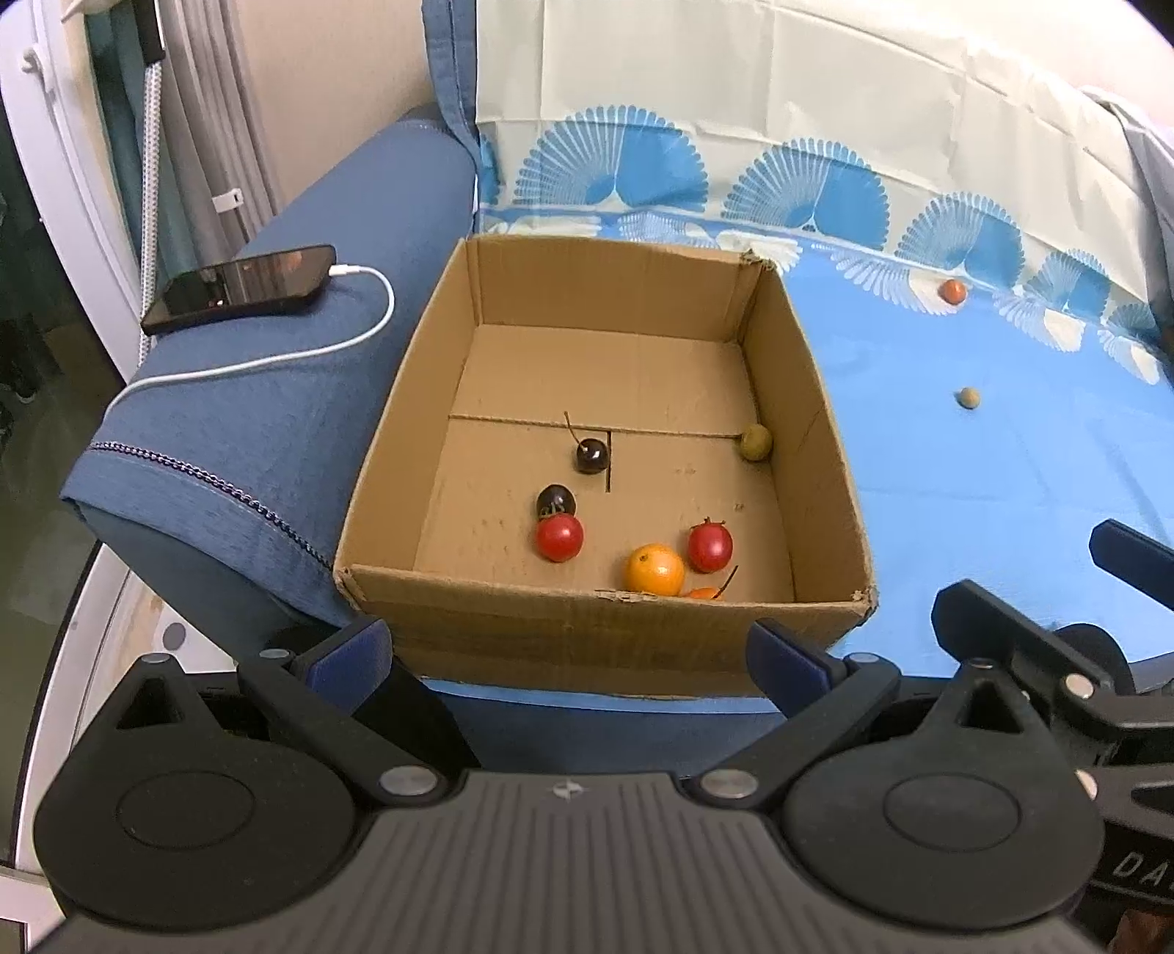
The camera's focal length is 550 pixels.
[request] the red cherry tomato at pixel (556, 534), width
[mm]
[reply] 33 millimetres.
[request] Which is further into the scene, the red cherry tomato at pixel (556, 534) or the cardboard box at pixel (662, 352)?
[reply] The cardboard box.
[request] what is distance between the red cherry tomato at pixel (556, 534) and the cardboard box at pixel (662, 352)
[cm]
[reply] 24 centimetres.
